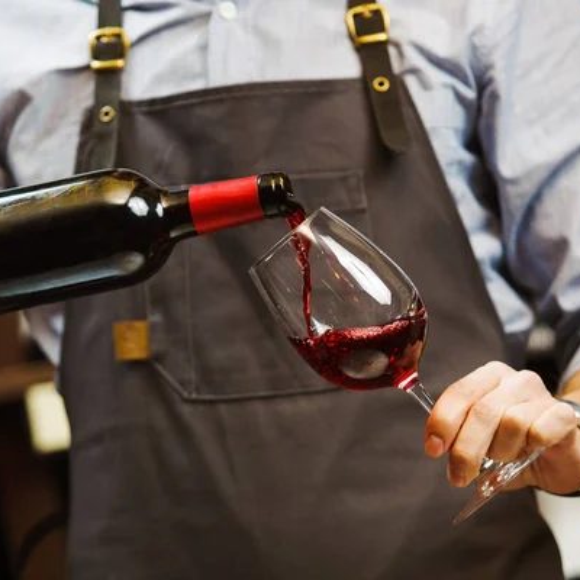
Q1. What does the wine glass at (357,318) measure across (inches)?
A1. 3.1 inches

Q2. Measure longest side of the glass foot. (in inches)
A2. 2.7 inches

Q3. What's the distance to the glass foot from the camera position (inches)?
A3. 40.8 inches

Q4. Roughly how far is the glass foot at (493,482) from the wine glass at (357,318) in the actual scene (inches)?
A4. 5.1 inches

